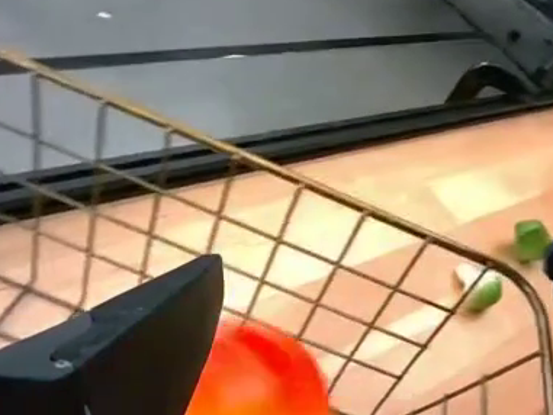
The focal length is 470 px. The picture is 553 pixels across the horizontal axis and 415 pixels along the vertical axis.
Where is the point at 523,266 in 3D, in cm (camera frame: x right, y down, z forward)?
(20.1, 4.8, 36.3)

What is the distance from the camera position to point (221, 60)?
179.4cm

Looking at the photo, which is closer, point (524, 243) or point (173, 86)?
point (524, 243)

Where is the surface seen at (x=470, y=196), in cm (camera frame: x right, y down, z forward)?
(17.3, -1.0, 40.0)

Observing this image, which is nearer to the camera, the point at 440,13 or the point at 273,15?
the point at 273,15

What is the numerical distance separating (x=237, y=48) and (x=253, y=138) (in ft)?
5.31

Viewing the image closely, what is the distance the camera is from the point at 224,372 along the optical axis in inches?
6.65

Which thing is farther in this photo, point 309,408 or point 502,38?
point 502,38

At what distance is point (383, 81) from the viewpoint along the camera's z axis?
6.518 feet

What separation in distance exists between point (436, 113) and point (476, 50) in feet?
7.65

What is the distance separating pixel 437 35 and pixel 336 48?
0.72 meters

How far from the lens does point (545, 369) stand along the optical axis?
0.526 feet

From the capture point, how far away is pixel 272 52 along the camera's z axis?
1.91 metres

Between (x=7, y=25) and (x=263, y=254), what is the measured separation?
1.69 m

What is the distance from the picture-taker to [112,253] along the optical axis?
29.0cm

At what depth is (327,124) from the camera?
38.6 centimetres

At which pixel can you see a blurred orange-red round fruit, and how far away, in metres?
(250, 389), 0.169 metres

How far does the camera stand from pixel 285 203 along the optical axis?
34.4 cm
